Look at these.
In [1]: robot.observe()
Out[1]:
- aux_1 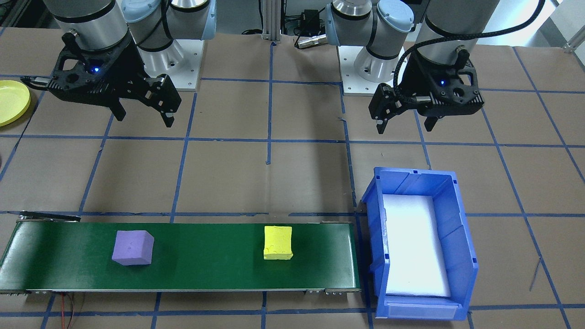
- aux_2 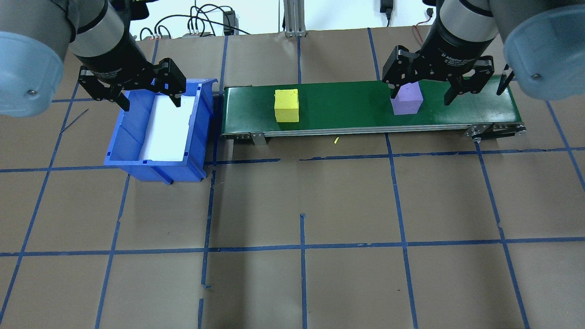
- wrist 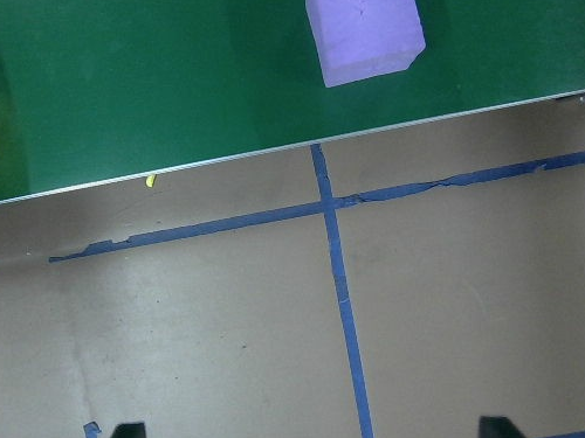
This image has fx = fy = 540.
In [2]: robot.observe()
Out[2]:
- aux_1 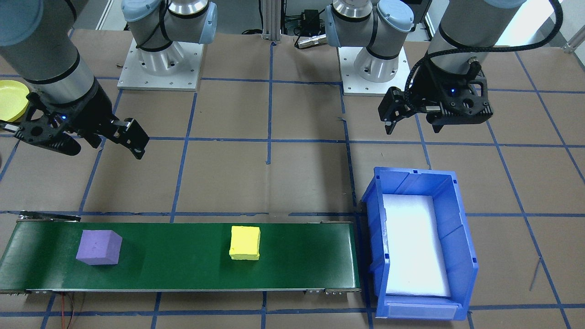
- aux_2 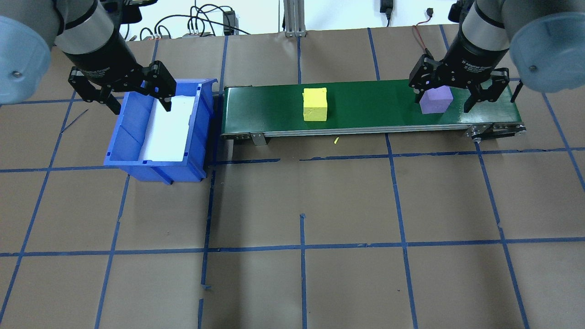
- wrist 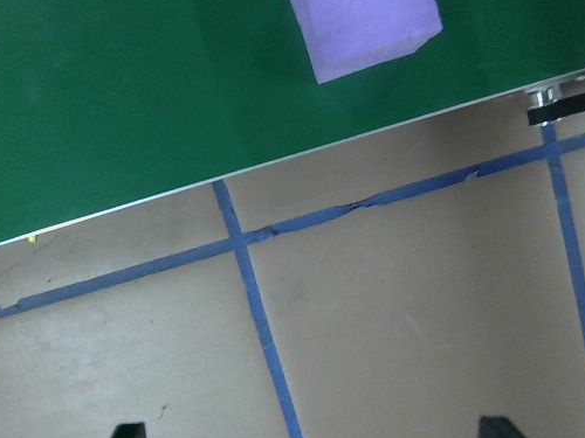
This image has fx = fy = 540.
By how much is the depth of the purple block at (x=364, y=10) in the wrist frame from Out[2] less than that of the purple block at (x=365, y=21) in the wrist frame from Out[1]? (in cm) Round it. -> 6
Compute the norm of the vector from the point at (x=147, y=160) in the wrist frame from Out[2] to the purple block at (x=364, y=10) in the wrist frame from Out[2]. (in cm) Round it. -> 15
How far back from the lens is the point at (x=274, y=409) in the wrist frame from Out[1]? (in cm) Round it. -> 48
